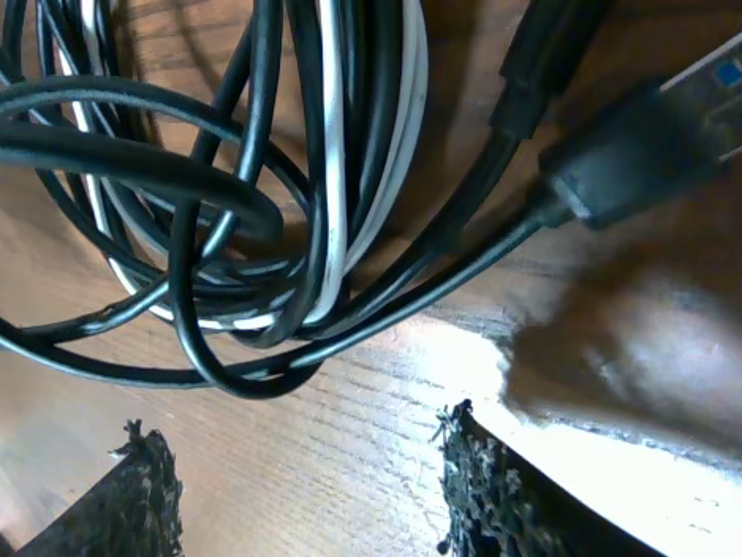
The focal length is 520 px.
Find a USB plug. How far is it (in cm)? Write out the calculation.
Pixel: (665, 136)
Endpoints: (661, 83), (714, 175)
Apparent size = sqrt((714 - 661)**2 + (175 - 83)**2) = 106 px
Real size ~ 1.4 cm
Depth = focal length * real size / apparent size = 520 * 1.4 / 106 = 6.9 cm
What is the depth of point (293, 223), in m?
0.124
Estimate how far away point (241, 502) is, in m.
0.186
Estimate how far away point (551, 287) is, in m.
0.089
